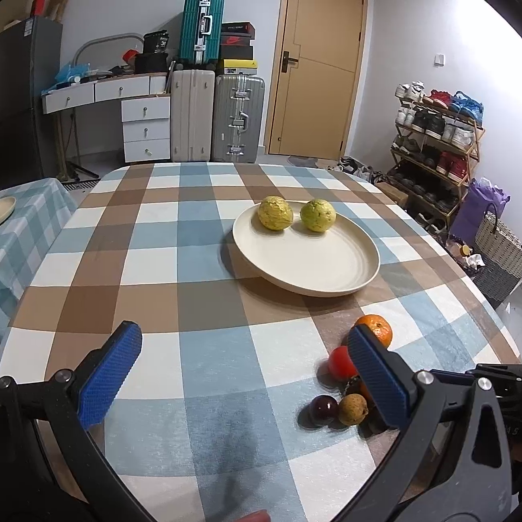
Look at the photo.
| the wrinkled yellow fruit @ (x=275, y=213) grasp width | 5.0 centimetres |
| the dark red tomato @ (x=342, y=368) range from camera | 17.3 centimetres |
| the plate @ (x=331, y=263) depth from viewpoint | 31.3 centimetres |
